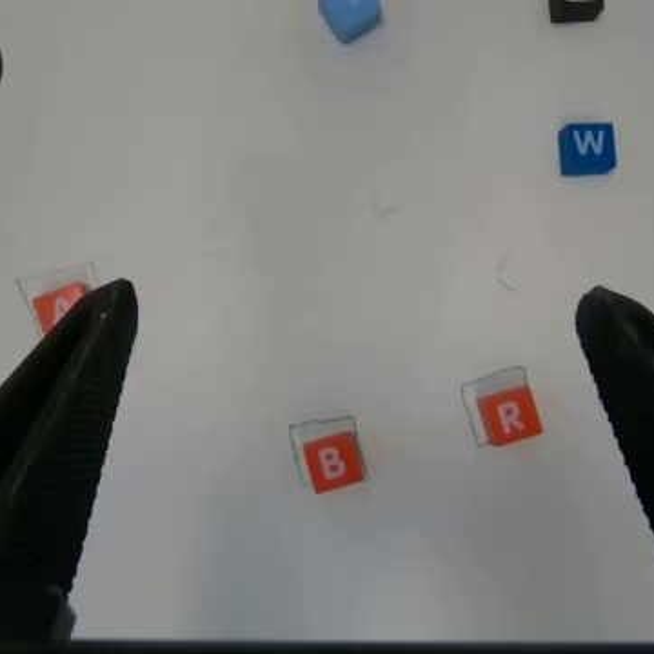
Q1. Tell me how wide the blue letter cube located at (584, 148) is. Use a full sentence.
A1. The breadth of the blue letter cube located at (584, 148) is about 0.034 m.

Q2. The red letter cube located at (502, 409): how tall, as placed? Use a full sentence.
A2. In this pose, the height of the red letter cube located at (502, 409) is 0.015 m.

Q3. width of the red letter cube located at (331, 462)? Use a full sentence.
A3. To grasp the red letter cube located at (331, 462), the gripper must open about 0.032 m.

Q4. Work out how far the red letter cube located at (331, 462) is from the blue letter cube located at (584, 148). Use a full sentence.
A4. Measured in 3D, the distance from the red letter cube located at (331, 462) to the blue letter cube located at (584, 148) is 0.248 m.

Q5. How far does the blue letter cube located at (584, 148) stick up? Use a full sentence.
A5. The blue letter cube located at (584, 148) rises 0.016 m from the table.

